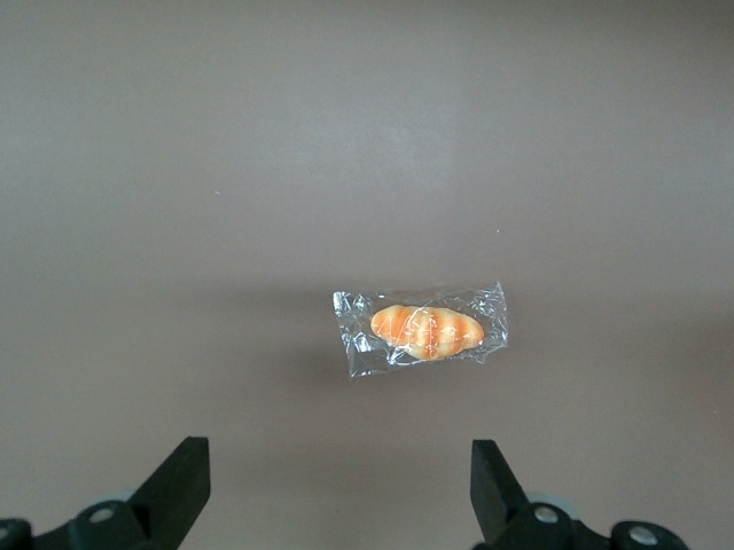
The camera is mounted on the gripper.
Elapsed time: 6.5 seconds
<question>Judging from the image, how far is the roll near <424, 330> from the surface at <635, 331> (cm)? Use a full sentence.</question>
<answer>The surface at <635, 331> lies at a distance from the roll near <424, 330> of about 27.0 centimetres.</answer>
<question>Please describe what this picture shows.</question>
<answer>The picture shows a small orange and cream bread-roll-shaped item in clear plastic wrapping on a plain greyish surface, with two black gripper fingers at the bottom edge.</answer>
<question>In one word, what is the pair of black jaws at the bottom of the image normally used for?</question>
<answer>Gripping</answer>
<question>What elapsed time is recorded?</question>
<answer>The recorded elapsed time is 6.5 seconds.</answer>
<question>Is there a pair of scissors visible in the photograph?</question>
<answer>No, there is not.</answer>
